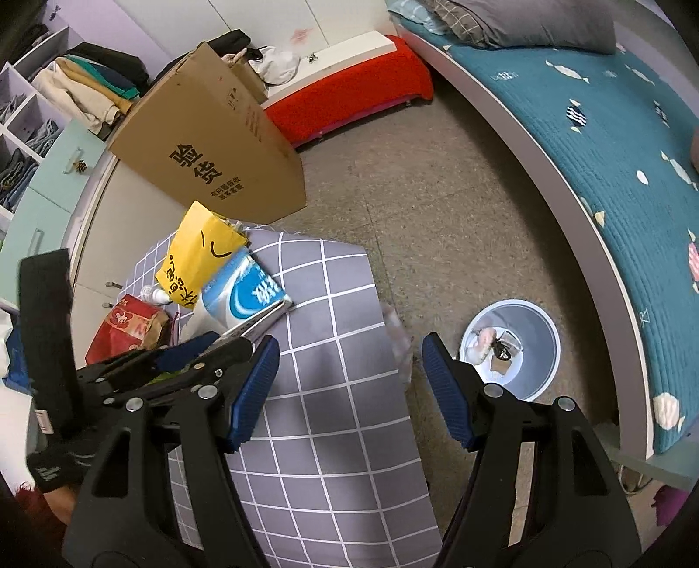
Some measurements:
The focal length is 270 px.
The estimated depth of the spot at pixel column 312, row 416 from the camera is 17.2cm.
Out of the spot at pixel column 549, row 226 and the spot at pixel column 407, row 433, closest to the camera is the spot at pixel column 407, row 433.
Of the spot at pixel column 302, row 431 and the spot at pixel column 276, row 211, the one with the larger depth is the spot at pixel column 276, row 211.
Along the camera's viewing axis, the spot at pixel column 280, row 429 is 17.6cm out.
